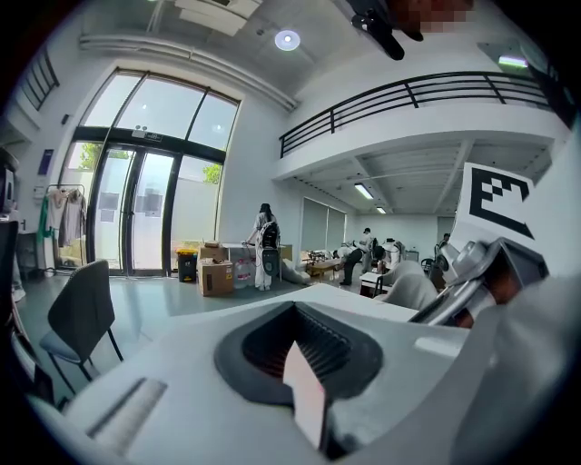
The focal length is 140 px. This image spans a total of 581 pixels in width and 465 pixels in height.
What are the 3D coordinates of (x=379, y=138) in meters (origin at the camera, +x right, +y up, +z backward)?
(1.194, 1.312, -1.454)

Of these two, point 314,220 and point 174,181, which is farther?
point 314,220

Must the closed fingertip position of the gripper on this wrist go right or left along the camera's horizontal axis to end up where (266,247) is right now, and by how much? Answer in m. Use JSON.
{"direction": "left", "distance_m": 0.400}

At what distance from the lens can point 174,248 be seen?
6.792ft

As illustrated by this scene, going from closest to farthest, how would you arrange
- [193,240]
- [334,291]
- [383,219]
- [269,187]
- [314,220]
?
[334,291]
[193,240]
[269,187]
[314,220]
[383,219]

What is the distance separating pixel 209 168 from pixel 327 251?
4.279 m

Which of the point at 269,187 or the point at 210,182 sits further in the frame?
the point at 269,187

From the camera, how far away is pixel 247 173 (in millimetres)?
2713

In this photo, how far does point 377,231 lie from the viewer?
5.206m

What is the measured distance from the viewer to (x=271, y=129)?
9.774 ft

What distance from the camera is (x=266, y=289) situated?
85.73 inches

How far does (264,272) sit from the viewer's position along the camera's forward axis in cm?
212.4

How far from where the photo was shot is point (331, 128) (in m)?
2.089

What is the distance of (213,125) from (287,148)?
1787mm

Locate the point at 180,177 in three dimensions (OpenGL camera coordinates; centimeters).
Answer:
(-210.6, 107.6, -205.3)

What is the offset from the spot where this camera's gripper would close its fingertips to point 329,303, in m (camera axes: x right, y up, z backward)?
(0.121, -0.189, -0.331)

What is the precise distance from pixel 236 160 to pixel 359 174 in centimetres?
271.2

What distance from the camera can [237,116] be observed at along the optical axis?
8.004 feet

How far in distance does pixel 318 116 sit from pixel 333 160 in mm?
1232

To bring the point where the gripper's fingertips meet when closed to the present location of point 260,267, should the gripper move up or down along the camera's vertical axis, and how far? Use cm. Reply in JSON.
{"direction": "down", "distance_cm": 46.9}

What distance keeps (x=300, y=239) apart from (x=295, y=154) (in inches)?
85.11

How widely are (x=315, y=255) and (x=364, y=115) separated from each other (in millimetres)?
3707

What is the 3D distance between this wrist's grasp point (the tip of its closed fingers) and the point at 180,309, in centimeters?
194.2

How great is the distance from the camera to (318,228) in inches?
175.89

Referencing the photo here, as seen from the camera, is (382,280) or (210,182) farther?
(210,182)

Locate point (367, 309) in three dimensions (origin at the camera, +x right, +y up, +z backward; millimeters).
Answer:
(249, -248, -389)

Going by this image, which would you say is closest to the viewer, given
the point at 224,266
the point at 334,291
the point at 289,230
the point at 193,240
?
the point at 334,291
